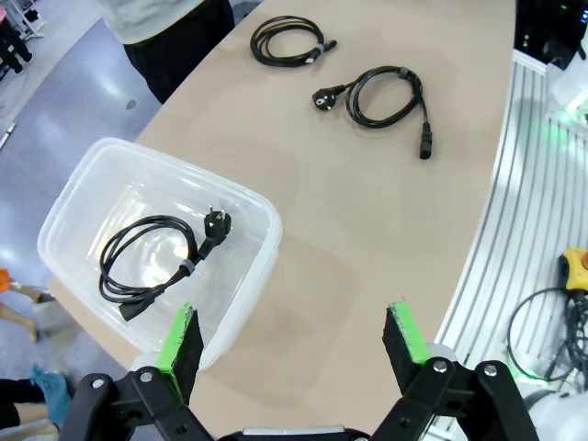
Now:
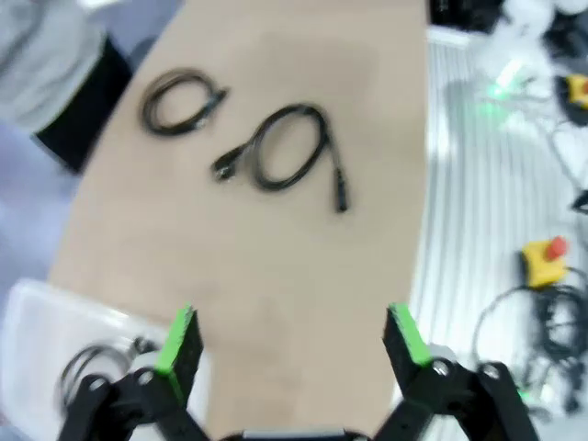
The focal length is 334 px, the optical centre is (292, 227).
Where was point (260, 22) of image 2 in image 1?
[372, 0]
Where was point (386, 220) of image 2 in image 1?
[460, 175]
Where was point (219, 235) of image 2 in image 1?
[308, 151]
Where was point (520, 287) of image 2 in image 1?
[556, 288]
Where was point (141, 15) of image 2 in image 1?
out of view
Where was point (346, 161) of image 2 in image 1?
[433, 121]
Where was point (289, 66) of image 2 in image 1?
[394, 39]
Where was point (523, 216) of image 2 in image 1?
[569, 227]
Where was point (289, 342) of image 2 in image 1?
[354, 257]
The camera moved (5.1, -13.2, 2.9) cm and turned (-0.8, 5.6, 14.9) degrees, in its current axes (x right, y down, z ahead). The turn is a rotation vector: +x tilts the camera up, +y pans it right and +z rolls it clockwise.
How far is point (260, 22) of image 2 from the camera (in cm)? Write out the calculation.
Match in image 1: (372, 0)
Lens distortion: too large to triangulate
Estimated depth ≈ 62.3 cm
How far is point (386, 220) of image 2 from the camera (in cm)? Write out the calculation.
Match in image 1: (460, 175)
Lens distortion: too large to triangulate
Estimated depth ≈ 45.1 cm
